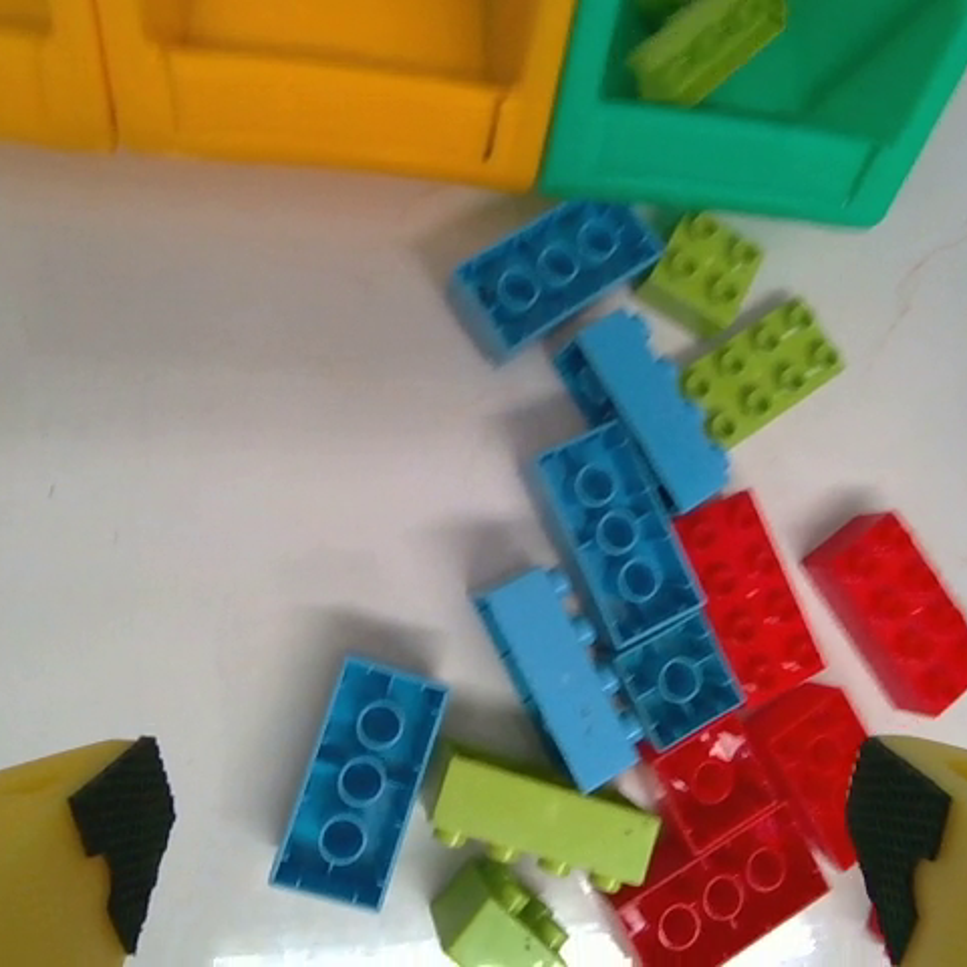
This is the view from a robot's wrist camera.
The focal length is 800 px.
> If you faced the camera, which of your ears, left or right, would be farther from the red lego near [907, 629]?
Right
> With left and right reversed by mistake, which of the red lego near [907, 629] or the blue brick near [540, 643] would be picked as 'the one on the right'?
The blue brick
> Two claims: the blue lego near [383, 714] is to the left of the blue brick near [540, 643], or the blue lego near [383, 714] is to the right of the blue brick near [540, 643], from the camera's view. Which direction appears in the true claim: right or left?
Left
